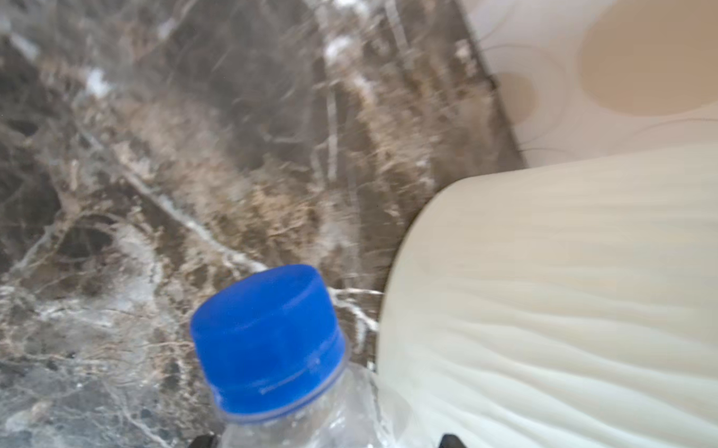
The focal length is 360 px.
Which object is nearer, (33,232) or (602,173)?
(33,232)

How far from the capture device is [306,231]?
7.11 inches

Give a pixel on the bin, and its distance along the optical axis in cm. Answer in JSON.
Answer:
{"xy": [617, 322], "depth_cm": 13.5}

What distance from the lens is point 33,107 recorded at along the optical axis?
0.348ft

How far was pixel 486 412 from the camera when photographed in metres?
0.16

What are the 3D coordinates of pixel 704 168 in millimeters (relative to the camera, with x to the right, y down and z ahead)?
(133, -19, 155)

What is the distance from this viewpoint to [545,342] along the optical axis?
149mm

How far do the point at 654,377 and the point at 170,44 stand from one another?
0.662 feet

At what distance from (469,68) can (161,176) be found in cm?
23.0

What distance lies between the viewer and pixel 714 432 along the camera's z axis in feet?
0.36

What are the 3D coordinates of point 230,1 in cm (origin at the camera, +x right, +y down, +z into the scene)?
(-5.5, -8.6, 15.1)

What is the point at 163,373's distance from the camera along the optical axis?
133 millimetres

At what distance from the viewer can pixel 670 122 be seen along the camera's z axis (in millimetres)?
312

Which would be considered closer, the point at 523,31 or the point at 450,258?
the point at 450,258

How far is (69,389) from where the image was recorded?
4.38 inches

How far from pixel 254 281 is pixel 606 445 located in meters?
0.14

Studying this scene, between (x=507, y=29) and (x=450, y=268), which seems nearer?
(x=450, y=268)

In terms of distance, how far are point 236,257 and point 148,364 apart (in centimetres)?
5.3

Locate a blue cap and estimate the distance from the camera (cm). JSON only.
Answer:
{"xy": [265, 341], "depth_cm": 6.4}
